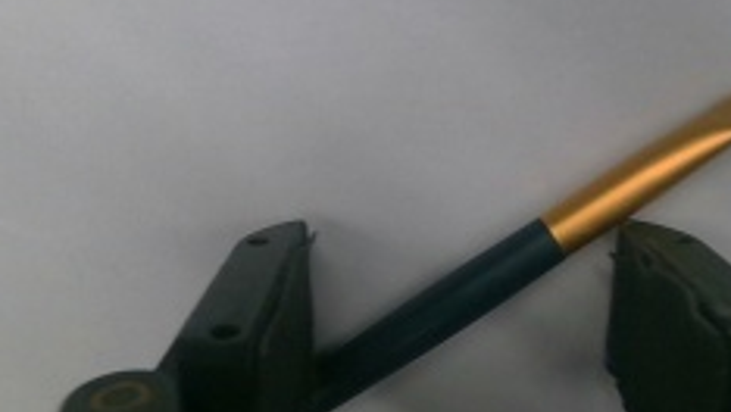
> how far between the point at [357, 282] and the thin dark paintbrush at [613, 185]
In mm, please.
43 millimetres
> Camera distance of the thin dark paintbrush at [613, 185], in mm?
103 millimetres
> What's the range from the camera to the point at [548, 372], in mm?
108 millimetres
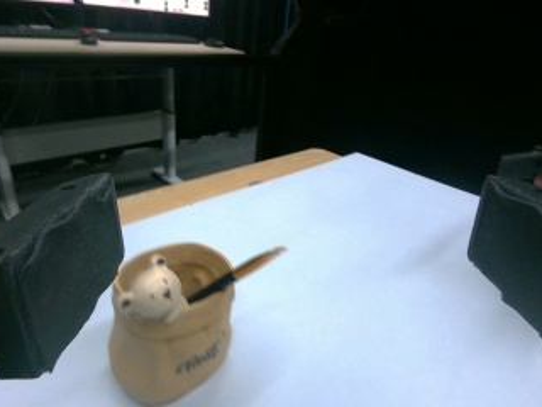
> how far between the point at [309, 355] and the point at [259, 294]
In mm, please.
78 millimetres
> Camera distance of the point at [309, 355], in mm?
290 millimetres
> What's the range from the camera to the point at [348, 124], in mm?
1384 millimetres
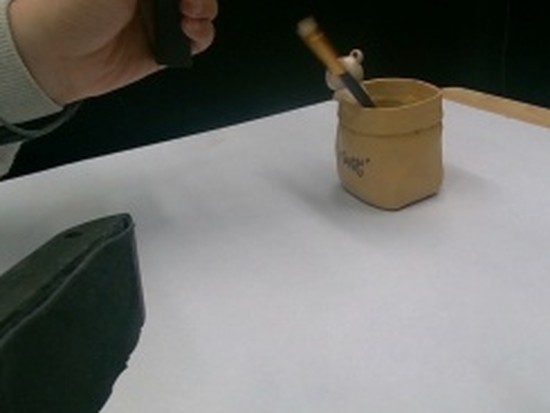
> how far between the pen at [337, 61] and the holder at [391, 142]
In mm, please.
70 millimetres
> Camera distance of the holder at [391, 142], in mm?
322 millimetres
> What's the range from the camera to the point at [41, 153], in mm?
1013 millimetres
